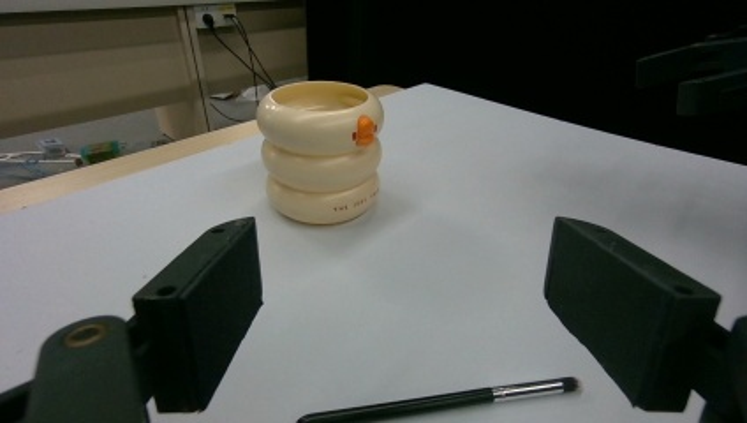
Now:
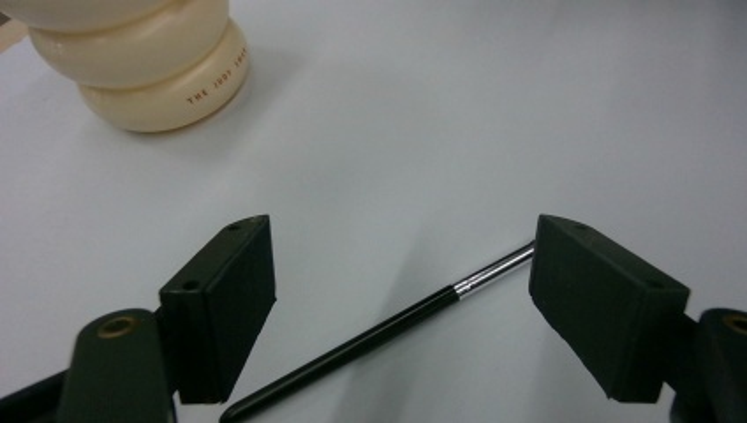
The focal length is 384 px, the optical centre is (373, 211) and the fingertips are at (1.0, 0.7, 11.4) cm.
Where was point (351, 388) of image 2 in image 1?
out of view
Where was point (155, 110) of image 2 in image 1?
[309, 207]
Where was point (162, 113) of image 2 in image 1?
[311, 211]
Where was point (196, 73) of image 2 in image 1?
[343, 194]
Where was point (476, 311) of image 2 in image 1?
[508, 415]
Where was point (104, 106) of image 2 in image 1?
[276, 194]
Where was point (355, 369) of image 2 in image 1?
out of view
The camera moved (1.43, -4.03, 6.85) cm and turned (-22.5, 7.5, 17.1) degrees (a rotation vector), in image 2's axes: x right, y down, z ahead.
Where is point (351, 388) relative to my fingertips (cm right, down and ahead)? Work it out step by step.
Match in image 1: out of view, so can't triangulate
Depth by eye ≈ 14.5 cm
Right of the camera = (x - centre x) × depth / focal length = (351 - 373) × 14.5 / 384 = -0.8 cm
Down from the camera = (y - centre y) × depth / focal length = (388 - 211) × 14.5 / 384 = 6.7 cm
Offset = (right, down, depth) - fingertips = (-0.8, 6.7, 14.5) - (1.0, 0.7, 11.4) = (-1.8, 6.0, 3.1) cm
Would closing now pinch that exact spot? no
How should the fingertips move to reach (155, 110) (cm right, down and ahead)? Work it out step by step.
Match in image 1: (309, 207)
Lens distortion: small
Without the rotation = (309, 207) rotated by (22.5, -7.5, -17.1) degrees = (227, 77)
Parallax in x = 227 - 155 = 72 px
Pixels from centre = 227 - 373 = -146 px
Depth = (focal length × move right - pixels from centre × move ahead) / parallax = (384 × 1.43 - (-146) × 6.85) / 72 = (549.12 - (-1000.1)) / 72 = 1549.22 / 72 = 21.5 cm
Right of the camera ≈ -12.3 cm
Down from the camera ≈ -5.8 cm
Offset = (right, down, depth) - fingertips = (-12.3, -5.8, 21.5) - (1.0, 0.7, 11.4) = (-13.3, -6.5, 10.1) cm
Would closing now pinch that exact spot? no
